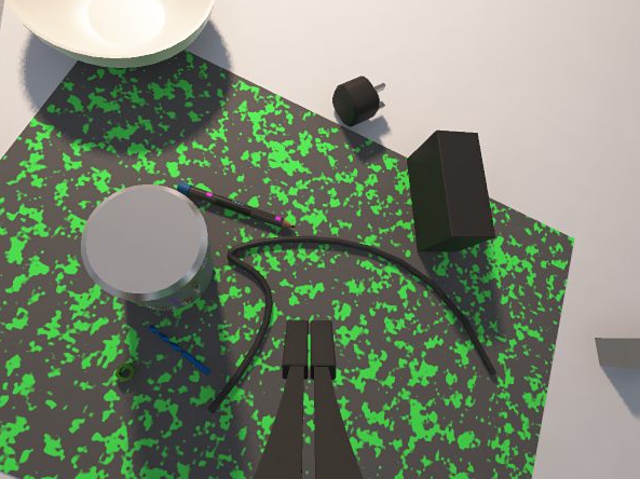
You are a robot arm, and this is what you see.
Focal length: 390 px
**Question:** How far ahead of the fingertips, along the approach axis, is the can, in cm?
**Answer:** 6.8

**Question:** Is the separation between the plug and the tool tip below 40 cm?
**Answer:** Yes

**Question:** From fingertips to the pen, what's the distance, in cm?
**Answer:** 20.6

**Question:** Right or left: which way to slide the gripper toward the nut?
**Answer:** left

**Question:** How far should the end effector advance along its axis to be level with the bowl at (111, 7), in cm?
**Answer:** 28.9

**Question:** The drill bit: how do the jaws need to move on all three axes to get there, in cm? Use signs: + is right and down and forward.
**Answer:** [-10.8, +10.0, +12.2]

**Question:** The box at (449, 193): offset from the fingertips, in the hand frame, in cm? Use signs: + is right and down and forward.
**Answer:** [+12.1, -1.7, +18.1]

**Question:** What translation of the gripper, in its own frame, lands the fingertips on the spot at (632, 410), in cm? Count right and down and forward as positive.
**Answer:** [+32.2, +20.1, +16.7]

